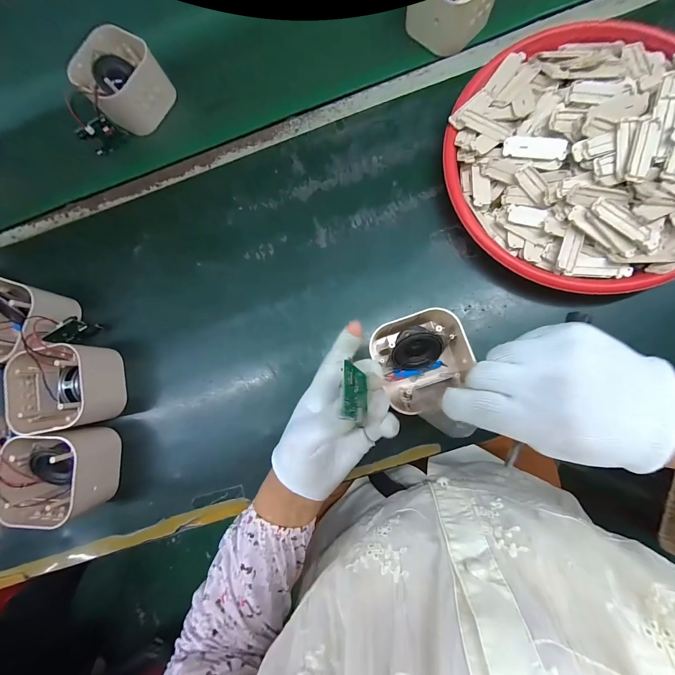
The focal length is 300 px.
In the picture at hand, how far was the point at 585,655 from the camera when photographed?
0.497ft

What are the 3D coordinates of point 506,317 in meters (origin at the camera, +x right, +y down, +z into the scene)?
(0.186, -0.023, 0.335)

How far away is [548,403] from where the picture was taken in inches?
6.71

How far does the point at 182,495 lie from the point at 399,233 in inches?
15.42

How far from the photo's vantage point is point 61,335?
1.149ft

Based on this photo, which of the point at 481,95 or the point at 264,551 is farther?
the point at 481,95

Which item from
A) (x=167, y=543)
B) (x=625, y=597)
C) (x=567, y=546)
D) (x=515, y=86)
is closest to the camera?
(x=625, y=597)

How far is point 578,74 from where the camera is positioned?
0.314 meters

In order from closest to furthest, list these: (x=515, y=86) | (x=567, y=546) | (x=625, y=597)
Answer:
(x=625, y=597) < (x=567, y=546) < (x=515, y=86)

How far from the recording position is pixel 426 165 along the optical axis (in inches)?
14.23

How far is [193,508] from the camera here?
34.2cm

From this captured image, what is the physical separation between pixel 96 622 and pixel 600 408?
4.571 feet

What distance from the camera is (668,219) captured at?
0.294m

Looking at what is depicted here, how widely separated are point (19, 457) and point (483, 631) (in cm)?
43.4

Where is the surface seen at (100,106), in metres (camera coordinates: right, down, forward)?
(-0.292, -0.284, 0.374)

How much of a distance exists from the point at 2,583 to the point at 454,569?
0.517m

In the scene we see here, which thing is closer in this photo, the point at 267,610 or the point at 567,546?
the point at 567,546

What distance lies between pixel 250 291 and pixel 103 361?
181 mm

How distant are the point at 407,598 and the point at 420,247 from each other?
0.317 m

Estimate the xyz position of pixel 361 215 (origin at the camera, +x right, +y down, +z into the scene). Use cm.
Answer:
(2.9, -14.5, 36.3)

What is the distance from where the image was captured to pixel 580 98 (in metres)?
0.303

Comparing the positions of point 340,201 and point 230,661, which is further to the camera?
point 340,201

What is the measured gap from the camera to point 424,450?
0.328 meters
